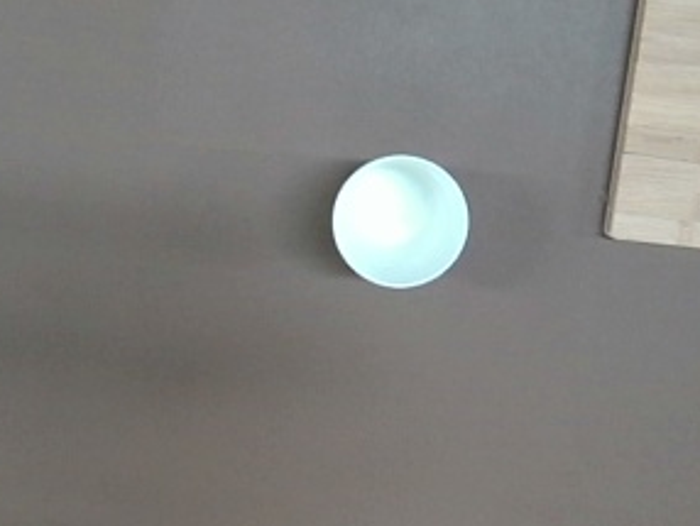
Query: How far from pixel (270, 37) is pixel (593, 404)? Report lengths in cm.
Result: 32.5 cm
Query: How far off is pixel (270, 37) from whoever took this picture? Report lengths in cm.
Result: 59.9 cm
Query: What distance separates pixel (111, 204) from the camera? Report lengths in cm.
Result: 61.4 cm
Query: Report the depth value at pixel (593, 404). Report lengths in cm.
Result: 64.6 cm
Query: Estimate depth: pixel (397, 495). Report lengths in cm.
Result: 65.4 cm
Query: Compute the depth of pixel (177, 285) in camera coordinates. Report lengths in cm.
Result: 62.4 cm
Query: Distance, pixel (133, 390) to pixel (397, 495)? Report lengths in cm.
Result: 19.5 cm
